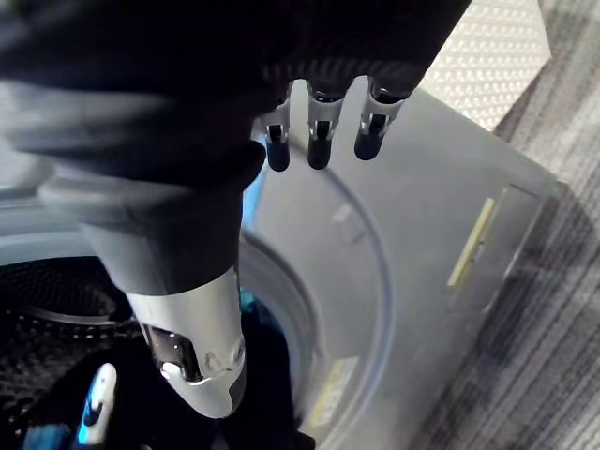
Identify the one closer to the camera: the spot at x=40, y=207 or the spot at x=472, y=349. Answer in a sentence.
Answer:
Looking at the spot at x=40, y=207 and the spot at x=472, y=349, the camera sits closer to the spot at x=40, y=207.
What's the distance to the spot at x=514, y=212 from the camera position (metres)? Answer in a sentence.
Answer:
Relative to the camera, the spot at x=514, y=212 sits at a depth of 0.329 meters.
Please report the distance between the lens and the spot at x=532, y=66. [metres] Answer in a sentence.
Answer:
Along the camera's viewing axis, the spot at x=532, y=66 is 0.377 meters out.
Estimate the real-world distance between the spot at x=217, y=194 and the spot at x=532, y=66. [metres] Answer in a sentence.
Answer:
The distance from the spot at x=217, y=194 to the spot at x=532, y=66 is 0.514 meters.
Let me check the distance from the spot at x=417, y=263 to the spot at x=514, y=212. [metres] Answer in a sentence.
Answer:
As the crow flies, the spot at x=417, y=263 to the spot at x=514, y=212 is 0.152 meters.
